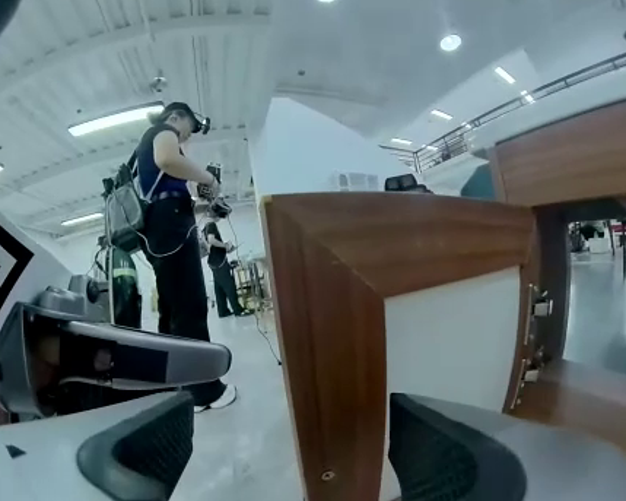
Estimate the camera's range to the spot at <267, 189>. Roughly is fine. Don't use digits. Ten feet
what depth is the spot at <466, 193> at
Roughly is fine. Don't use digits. Four feet
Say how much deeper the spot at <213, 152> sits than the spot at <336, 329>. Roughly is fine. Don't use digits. Eleven feet
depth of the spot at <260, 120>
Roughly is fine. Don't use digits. Nine feet
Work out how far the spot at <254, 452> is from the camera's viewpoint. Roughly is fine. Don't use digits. Two feet
